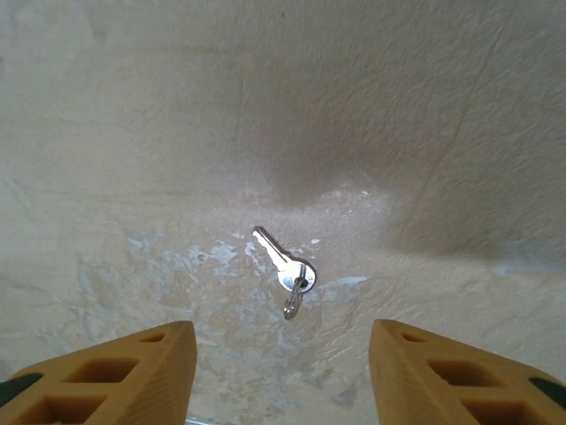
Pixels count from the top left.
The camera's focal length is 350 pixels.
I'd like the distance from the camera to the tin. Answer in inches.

I don't see the tin anywhere in the frame.

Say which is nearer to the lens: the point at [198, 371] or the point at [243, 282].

The point at [243, 282].

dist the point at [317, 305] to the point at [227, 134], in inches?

~2.8 inches.

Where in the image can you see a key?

[281, 258]

